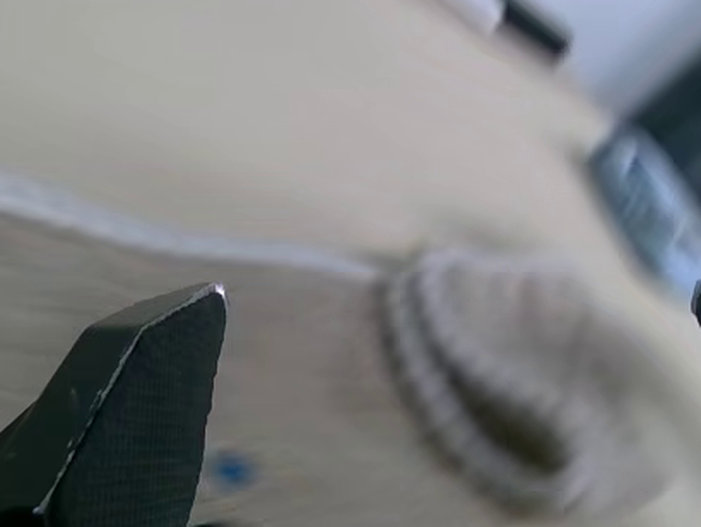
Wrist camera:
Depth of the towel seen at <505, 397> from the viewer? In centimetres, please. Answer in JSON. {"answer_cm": 23.8}
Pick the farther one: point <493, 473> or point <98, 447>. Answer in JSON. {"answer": "point <493, 473>"}
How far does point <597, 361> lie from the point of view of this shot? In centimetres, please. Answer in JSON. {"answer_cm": 31.6}
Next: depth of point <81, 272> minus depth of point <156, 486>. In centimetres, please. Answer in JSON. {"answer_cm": 10.7}
